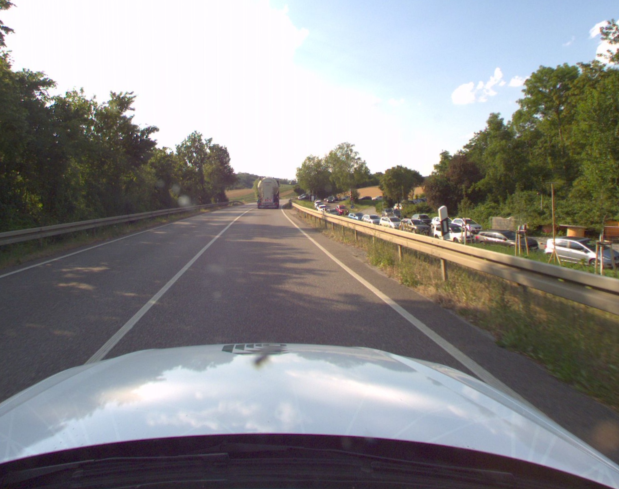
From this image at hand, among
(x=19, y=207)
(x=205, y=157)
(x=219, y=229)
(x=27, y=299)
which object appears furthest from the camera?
(x=205, y=157)

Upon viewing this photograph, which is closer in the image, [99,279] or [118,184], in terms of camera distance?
[99,279]

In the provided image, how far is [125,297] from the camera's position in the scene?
6.00 meters

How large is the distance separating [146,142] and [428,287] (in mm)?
21249

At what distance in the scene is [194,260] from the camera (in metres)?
9.71

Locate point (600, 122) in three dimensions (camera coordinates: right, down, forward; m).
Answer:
(29.26, -12.61, 44.37)

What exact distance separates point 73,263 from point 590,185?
159ft

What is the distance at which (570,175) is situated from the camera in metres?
50.2

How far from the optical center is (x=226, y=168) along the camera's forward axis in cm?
6627

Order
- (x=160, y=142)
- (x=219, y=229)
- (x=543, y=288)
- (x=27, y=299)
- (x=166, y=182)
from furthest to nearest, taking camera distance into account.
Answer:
1. (x=166, y=182)
2. (x=160, y=142)
3. (x=219, y=229)
4. (x=27, y=299)
5. (x=543, y=288)

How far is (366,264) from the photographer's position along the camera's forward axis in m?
9.59

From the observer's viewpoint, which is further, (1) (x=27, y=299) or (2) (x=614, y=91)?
(2) (x=614, y=91)

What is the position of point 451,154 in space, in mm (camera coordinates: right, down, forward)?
(21856, -14357, 65816)

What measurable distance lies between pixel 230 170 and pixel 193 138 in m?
11.5

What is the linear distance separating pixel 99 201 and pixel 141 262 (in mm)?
14310

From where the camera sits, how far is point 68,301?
5725 millimetres

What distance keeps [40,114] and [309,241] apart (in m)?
11.8

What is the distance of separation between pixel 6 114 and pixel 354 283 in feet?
37.8

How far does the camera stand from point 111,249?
38.5ft

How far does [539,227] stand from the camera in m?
42.6

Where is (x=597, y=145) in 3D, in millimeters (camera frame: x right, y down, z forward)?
(28038, -9976, 43318)

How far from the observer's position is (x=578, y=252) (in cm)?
2729

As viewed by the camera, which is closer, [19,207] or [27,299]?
[27,299]
